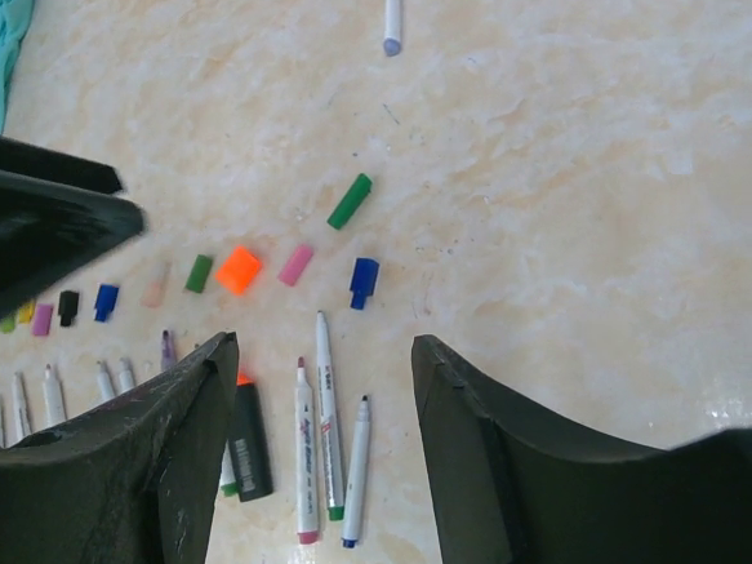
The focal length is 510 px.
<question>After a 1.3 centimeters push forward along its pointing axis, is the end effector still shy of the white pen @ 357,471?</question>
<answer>yep</answer>
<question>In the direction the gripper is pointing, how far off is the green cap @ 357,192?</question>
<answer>Estimated 19.1 centimeters.</answer>
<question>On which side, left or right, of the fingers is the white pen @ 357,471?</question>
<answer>Right, as far as I can tell.</answer>
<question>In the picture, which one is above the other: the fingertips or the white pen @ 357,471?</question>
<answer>In the picture, the fingertips are above the white pen @ 357,471.</answer>
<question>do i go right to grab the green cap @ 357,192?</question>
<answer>yep</answer>
